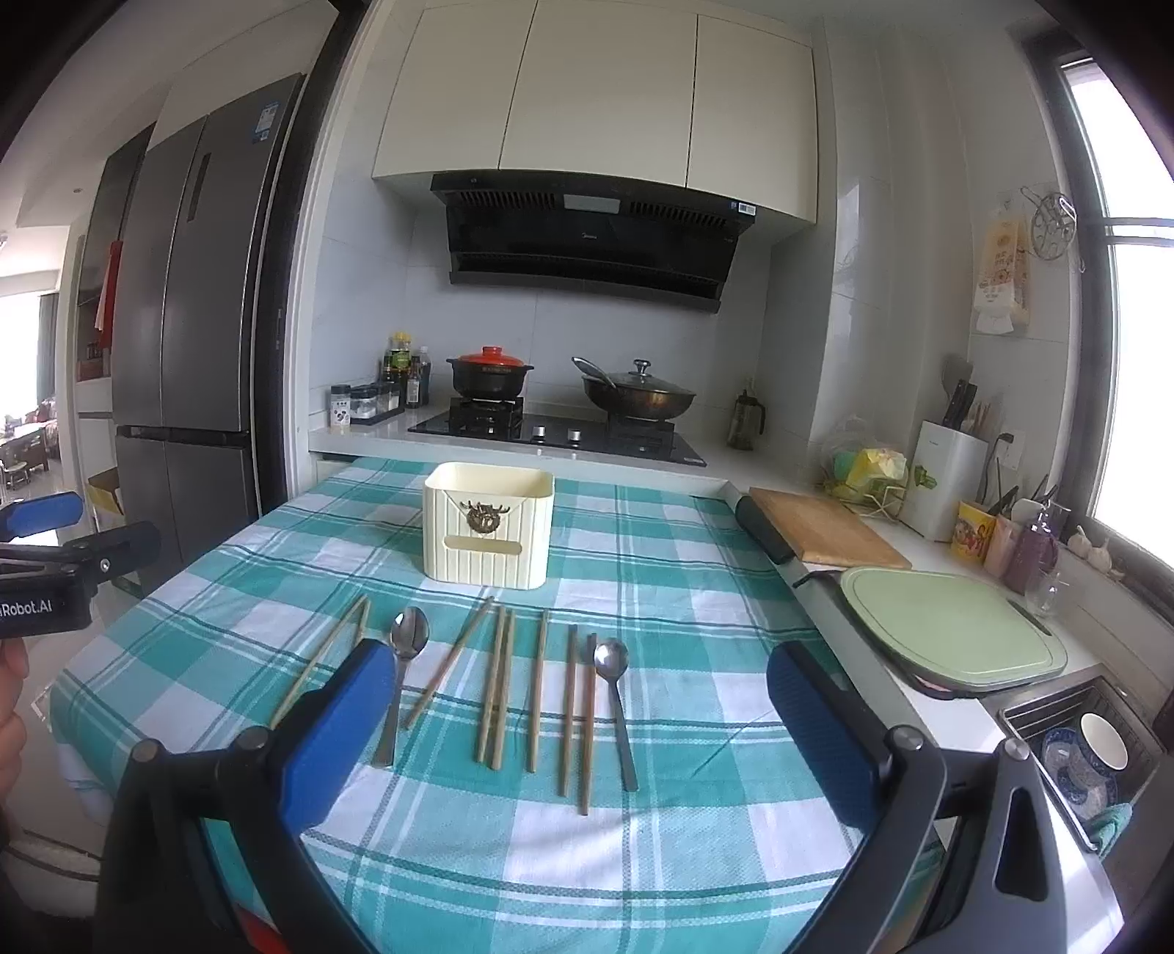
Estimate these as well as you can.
1. Looking at this image, is the green cutting board at pixel (955, 630) placed to the right or the left of the cream utensil holder at pixel (486, 518)?
right
2. Direction check: does moving the wooden board at pixel (821, 528) to the cream utensil holder at pixel (486, 518) mean going left or right in the image?
left
3. With respect to the green cutting board at pixel (955, 630), where is the wooden board at pixel (821, 528) in depth from the camera: farther or closer?
farther
4. Would a 8cm gap between the fingers be too small for the cream utensil holder at pixel (486, 518)? Yes or no?
yes
